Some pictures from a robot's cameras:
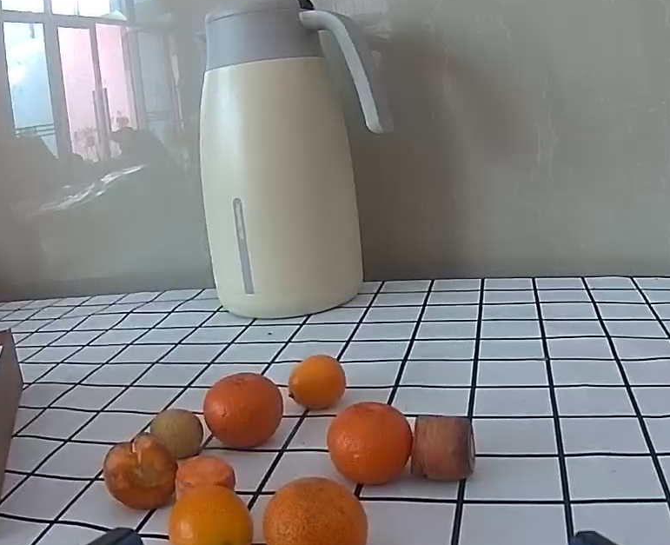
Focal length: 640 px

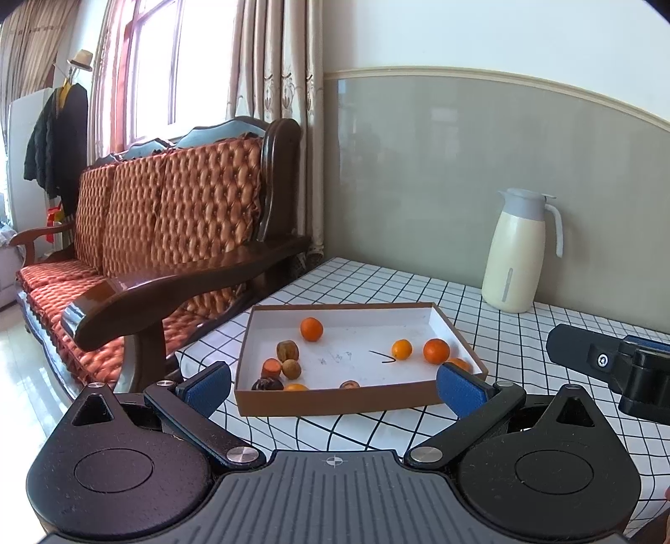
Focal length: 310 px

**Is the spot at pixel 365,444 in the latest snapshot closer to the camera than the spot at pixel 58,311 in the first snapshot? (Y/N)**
Y.

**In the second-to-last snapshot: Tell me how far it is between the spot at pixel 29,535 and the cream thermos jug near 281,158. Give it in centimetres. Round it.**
35

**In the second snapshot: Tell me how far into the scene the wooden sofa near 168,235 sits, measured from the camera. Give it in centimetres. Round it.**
94

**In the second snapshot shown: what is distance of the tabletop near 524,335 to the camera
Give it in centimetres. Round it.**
55

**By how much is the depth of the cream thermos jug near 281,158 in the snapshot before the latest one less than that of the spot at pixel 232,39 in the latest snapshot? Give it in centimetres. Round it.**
21

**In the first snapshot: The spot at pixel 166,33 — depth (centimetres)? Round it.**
66

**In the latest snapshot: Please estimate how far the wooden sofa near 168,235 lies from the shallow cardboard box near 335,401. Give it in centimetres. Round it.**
87

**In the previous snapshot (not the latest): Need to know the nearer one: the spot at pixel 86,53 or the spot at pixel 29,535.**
spot at pixel 29,535

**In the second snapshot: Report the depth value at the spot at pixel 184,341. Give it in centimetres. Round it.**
71

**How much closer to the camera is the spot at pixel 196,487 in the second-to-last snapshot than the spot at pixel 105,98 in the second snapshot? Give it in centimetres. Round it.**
97

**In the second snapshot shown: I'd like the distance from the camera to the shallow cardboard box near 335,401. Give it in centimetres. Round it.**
36

